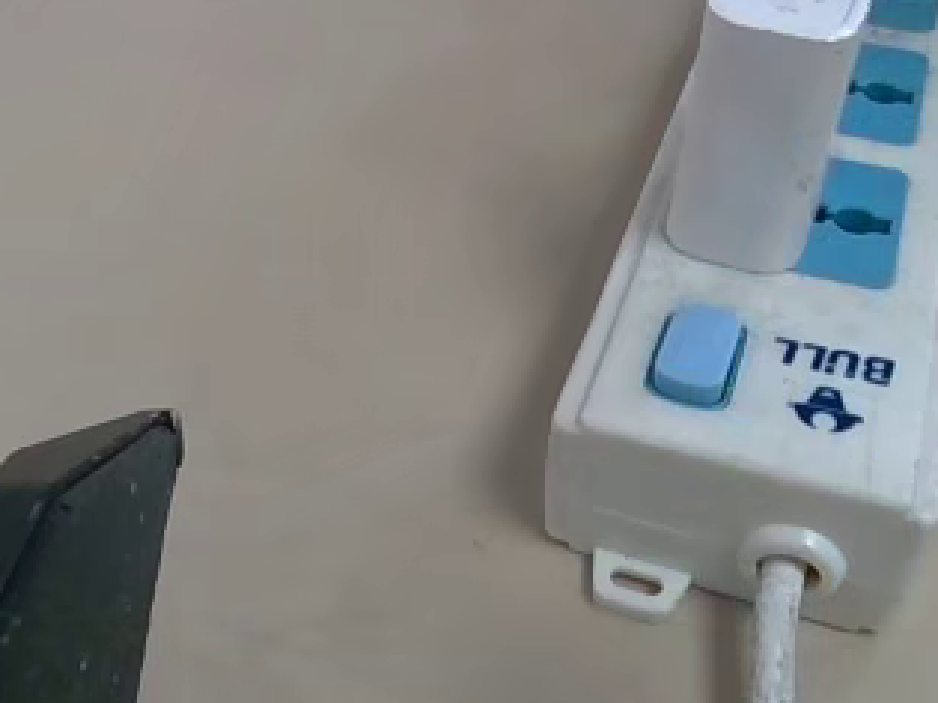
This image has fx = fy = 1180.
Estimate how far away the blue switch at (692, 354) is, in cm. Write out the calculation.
Actual span ~ 1.2 cm
Endpoints: (656, 346), (737, 366)
Span in pixels = sqrt((737 - 656)**2 + (366 - 346)**2) = 83 px
Depth = focal length * actual span / span in pixels = 1180 * 1.2 / 83 = 17.1 cm
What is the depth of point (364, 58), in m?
0.284
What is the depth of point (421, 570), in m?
0.190
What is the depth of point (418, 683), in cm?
17.7
